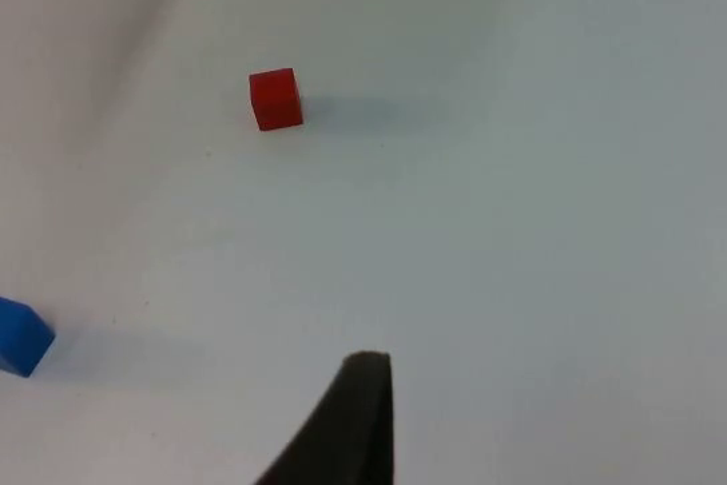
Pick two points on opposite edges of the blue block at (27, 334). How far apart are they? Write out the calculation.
Actual size ≈ 3.8 cm
Edge pixels: (27, 306), (27, 376)
Apparent size = 376 - 306 = 70 px
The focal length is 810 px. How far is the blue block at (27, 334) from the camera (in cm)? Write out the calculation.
Distance from the camera = focal length * actual size / apparent size = 810 * 3.8 / 70 = 44.0 cm
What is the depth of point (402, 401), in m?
0.422
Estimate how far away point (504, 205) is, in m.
0.504
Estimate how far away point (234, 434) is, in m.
0.417
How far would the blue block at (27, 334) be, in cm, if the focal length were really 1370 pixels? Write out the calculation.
Distance from the camera = focal length * actual size / apparent size = 1370 * 3.8 / 70 = 74.4 cm
